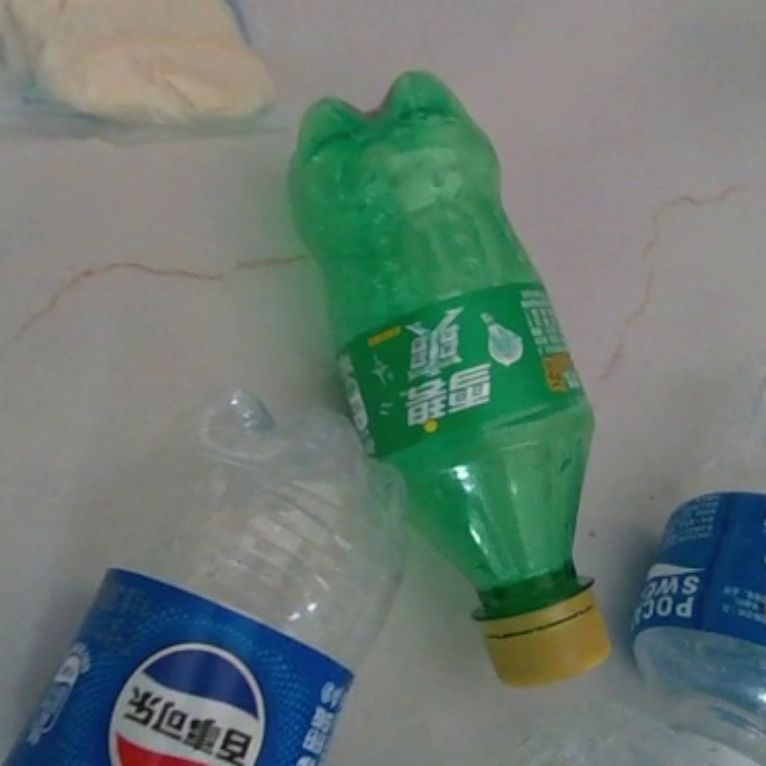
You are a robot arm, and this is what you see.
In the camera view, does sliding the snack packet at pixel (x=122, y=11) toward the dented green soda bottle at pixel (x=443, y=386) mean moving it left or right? right
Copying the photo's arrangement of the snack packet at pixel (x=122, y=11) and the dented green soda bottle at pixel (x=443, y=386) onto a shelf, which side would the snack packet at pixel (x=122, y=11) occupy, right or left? left
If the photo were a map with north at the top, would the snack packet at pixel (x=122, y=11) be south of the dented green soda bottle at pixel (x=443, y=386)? no
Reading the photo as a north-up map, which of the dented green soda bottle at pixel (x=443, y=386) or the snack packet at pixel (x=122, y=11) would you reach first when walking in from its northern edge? the snack packet
